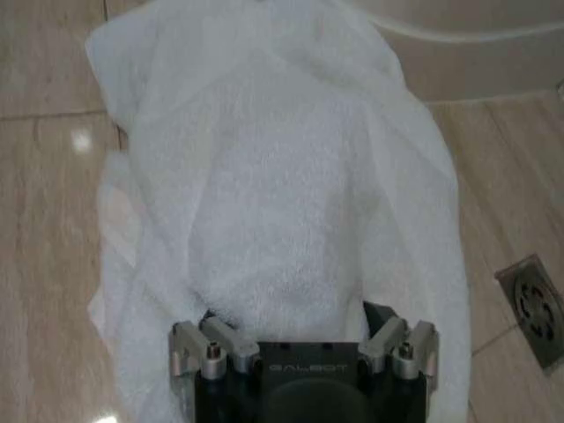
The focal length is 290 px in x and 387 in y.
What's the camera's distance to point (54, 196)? ~0.287 m
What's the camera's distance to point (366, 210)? ~0.216 m
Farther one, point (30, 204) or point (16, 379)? point (30, 204)
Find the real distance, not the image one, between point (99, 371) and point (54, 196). ~0.141 m
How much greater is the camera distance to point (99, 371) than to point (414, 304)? ~0.043 m
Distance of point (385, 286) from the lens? ~0.210 m
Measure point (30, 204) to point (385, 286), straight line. ~0.337 m
